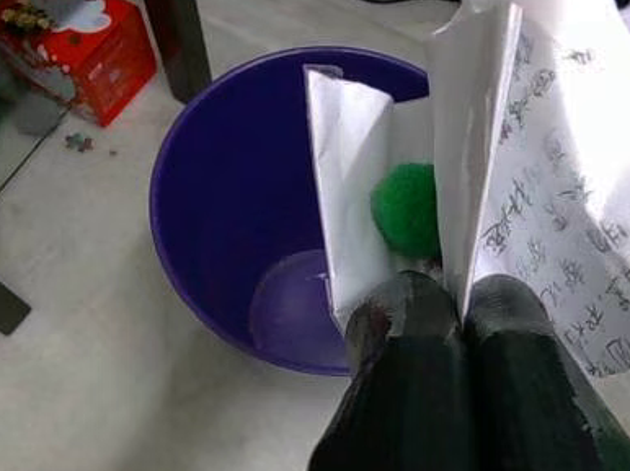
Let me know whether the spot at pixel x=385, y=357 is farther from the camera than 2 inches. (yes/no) Yes.
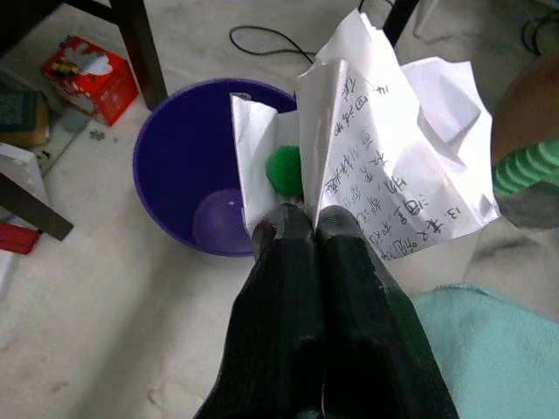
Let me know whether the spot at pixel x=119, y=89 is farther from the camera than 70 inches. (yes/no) No.
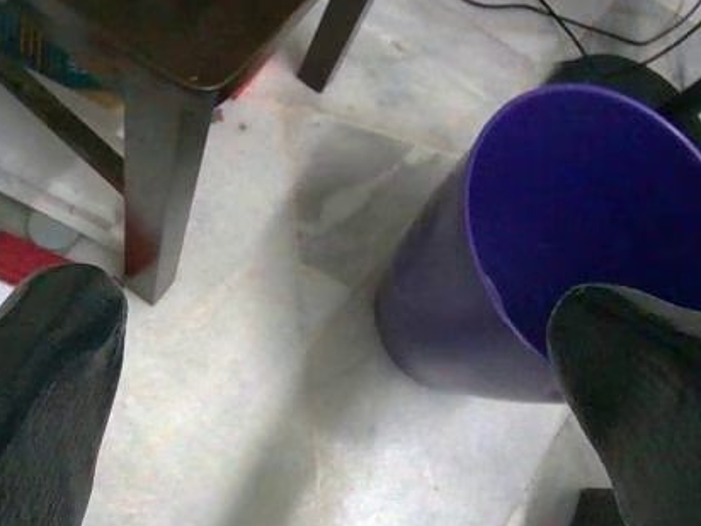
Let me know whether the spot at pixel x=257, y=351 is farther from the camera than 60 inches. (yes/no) No.
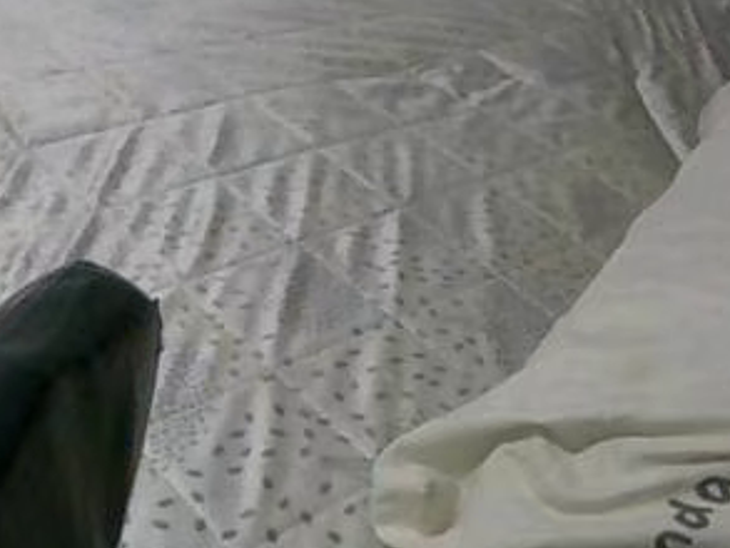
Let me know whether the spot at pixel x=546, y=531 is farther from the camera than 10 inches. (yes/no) Yes.
